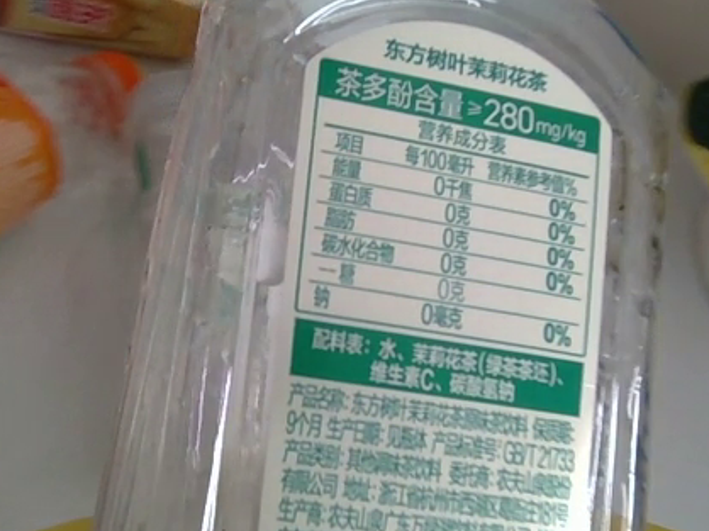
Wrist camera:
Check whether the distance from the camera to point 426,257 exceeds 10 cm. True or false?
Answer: False.
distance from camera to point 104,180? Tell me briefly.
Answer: Looks like 28.4 cm.
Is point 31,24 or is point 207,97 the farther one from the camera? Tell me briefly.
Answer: The more distant is point 31,24.
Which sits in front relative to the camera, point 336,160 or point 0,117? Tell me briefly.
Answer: Point 336,160, I think.
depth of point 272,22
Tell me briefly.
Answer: 6.8 cm.
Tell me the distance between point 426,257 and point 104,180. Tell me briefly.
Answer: Estimated: 25.2 cm.
